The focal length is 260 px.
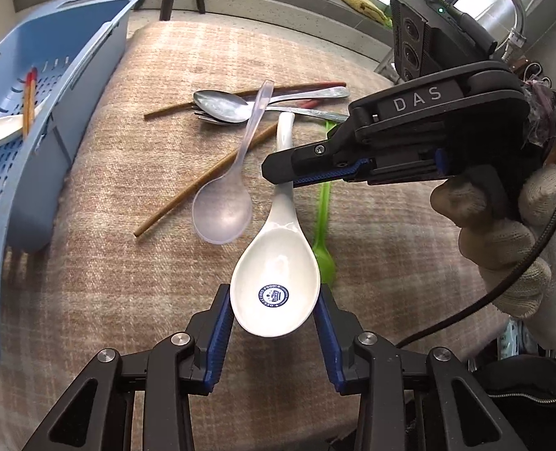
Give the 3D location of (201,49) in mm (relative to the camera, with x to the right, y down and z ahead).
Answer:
(-78, -182, 207)

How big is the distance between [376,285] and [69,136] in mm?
248

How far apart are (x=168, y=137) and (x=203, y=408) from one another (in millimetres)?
175

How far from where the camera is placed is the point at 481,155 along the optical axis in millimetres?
95

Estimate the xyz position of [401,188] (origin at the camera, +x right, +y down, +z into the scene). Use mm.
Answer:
(120, -35, 225)

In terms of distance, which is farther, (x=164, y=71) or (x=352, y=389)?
(x=164, y=71)

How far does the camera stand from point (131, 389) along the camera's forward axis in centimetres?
6.1

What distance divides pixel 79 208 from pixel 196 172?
8.1cm

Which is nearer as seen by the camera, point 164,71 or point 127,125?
point 127,125

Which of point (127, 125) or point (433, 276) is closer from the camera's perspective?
point (127, 125)

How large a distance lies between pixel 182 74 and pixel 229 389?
245 mm

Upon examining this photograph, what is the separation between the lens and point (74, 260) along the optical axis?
0.358 feet

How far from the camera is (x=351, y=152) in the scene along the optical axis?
0.384ft

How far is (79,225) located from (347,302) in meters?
0.179

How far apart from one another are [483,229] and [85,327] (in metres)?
0.216

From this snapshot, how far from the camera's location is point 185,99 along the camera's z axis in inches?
7.03

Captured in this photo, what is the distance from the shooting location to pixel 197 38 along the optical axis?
214 millimetres

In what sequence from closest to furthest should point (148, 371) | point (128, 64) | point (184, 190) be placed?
point (148, 371)
point (184, 190)
point (128, 64)

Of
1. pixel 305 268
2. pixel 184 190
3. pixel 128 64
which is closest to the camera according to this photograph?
pixel 305 268

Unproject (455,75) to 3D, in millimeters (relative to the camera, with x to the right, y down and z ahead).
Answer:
(67, -56, 66)

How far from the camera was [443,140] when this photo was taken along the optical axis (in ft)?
0.335

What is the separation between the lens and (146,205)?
0.457 feet

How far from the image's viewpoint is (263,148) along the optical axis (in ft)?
0.611
